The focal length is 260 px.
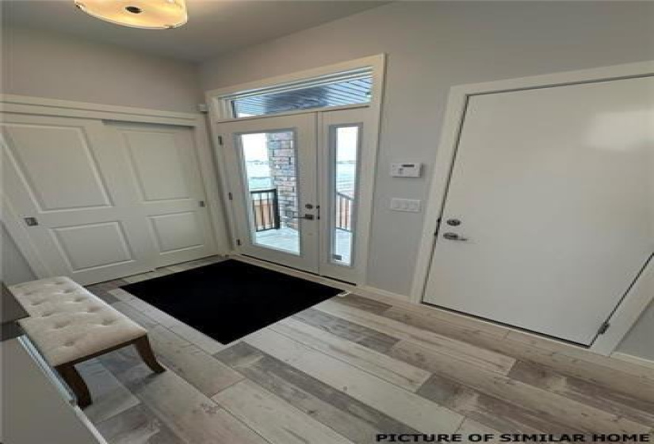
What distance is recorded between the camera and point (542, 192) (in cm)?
171

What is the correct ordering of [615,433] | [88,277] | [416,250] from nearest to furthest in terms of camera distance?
[615,433], [416,250], [88,277]

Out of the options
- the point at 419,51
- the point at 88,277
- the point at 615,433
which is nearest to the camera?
the point at 615,433

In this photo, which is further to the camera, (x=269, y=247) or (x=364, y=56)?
(x=269, y=247)

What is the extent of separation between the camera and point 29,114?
2279 millimetres

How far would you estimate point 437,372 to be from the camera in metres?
1.67

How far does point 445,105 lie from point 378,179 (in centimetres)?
75

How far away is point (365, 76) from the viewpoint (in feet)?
7.38

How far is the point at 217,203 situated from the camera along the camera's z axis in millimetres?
3568

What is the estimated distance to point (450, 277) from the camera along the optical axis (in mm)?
2199

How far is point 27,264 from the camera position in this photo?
2.44 metres

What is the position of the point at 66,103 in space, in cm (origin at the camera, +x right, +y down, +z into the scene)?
(-246, -112, 241)

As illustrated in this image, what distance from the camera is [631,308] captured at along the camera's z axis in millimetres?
1610

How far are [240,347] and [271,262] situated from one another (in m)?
1.57

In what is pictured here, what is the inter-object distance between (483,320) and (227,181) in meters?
3.23

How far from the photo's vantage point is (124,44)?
258 centimetres

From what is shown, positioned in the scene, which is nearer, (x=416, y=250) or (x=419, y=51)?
(x=419, y=51)

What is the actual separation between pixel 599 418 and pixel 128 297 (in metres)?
3.69

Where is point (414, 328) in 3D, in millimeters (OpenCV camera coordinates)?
(717, 877, 2098)

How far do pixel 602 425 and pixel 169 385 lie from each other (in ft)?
7.95

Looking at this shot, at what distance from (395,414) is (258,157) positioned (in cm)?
282

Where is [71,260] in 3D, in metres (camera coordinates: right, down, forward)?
(-2.68, 0.40, 2.68)

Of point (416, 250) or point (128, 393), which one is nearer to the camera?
point (128, 393)
